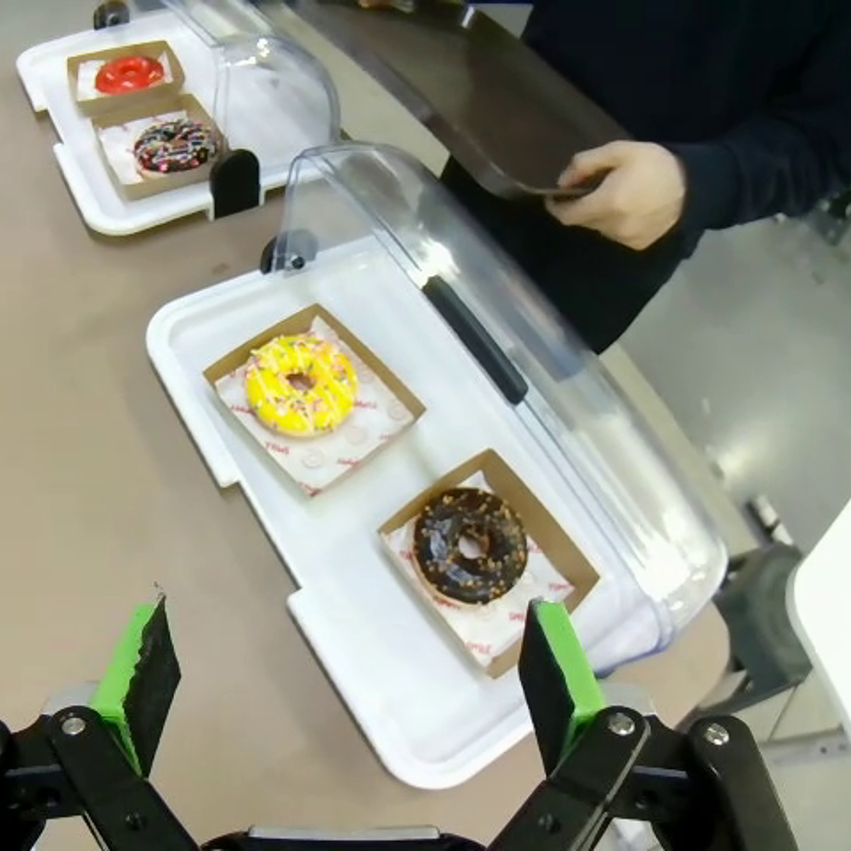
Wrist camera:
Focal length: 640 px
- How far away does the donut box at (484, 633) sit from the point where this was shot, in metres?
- From the lens, the donut box at (484, 633) is about 0.477 m away.
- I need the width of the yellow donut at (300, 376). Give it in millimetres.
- From the image, the width of the yellow donut at (300, 376) is estimated at 92 mm.
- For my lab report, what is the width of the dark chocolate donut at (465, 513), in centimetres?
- Width-wise, the dark chocolate donut at (465, 513) comes in at 9.2 cm.
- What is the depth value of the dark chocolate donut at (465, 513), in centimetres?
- The dark chocolate donut at (465, 513) has a depth from the camera of 48.5 cm.
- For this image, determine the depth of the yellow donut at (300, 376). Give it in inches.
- Relative to the camera, the yellow donut at (300, 376) sits at a depth of 21.5 in.
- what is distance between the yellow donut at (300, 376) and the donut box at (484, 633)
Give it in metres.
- The Euclidean distance from the yellow donut at (300, 376) to the donut box at (484, 633) measures 0.261 m.
